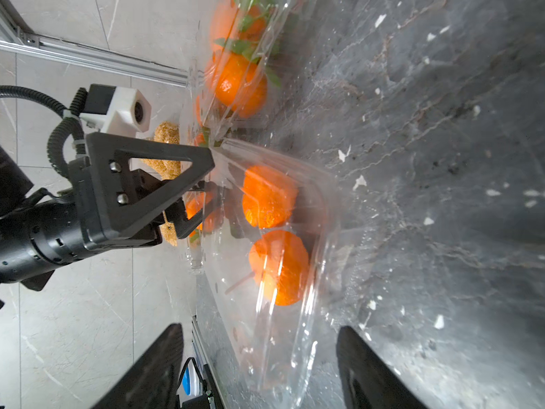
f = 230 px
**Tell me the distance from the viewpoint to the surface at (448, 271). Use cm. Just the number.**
11.0

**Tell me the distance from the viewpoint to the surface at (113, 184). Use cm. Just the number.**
14.0

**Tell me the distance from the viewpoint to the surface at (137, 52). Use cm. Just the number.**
61.0

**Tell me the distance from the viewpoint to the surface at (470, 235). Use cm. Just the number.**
10.3

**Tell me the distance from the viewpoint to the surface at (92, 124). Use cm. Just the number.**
19.9

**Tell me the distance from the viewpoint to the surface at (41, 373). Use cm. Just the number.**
55.9

